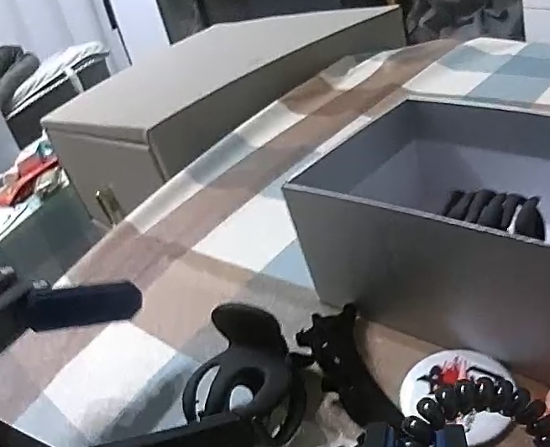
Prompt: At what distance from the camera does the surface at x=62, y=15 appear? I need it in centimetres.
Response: About 296cm from the camera.

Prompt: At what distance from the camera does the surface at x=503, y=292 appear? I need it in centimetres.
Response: About 16cm from the camera.

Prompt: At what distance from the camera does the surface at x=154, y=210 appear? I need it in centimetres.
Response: About 39cm from the camera.

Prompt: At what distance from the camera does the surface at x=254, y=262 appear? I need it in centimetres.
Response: About 29cm from the camera.

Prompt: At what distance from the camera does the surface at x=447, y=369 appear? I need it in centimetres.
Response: About 18cm from the camera.

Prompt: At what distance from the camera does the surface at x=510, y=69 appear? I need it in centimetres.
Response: About 45cm from the camera.

